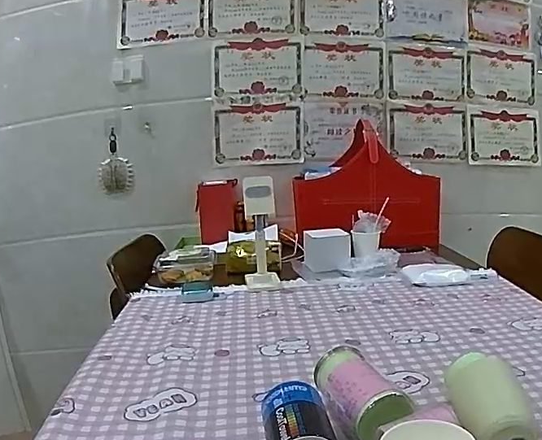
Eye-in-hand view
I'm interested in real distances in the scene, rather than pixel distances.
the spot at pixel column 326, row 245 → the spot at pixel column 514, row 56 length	1.01 m
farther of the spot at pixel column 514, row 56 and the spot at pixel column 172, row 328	the spot at pixel column 514, row 56
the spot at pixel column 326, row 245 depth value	1.19 m
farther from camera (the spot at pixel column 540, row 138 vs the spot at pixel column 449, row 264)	the spot at pixel column 540, row 138
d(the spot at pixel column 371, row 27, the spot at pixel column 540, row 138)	0.71 m
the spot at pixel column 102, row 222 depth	1.58 m
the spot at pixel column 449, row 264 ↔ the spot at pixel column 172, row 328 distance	0.67 m
